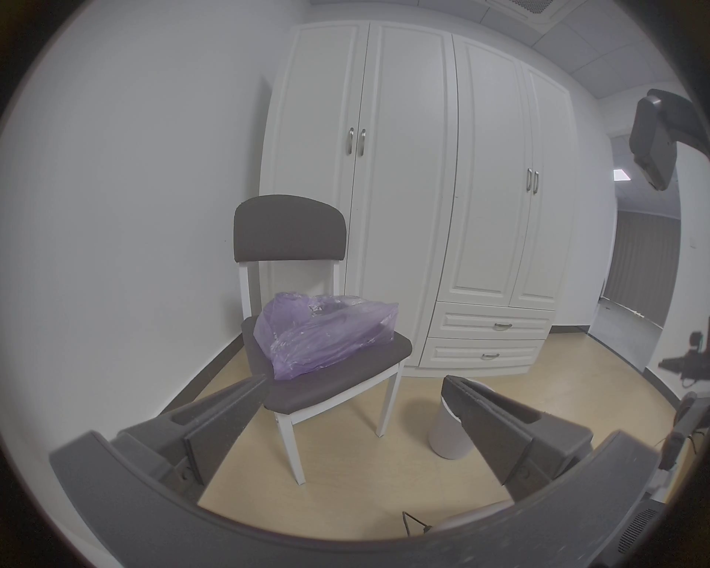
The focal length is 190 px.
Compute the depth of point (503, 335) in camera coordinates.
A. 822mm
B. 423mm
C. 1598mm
A
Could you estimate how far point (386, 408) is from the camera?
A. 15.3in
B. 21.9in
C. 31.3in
B
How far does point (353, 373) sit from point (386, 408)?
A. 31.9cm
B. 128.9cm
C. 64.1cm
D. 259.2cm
A
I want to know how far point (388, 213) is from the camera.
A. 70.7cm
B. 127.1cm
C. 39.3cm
A
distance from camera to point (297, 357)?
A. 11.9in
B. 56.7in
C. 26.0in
A
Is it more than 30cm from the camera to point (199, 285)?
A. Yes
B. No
A
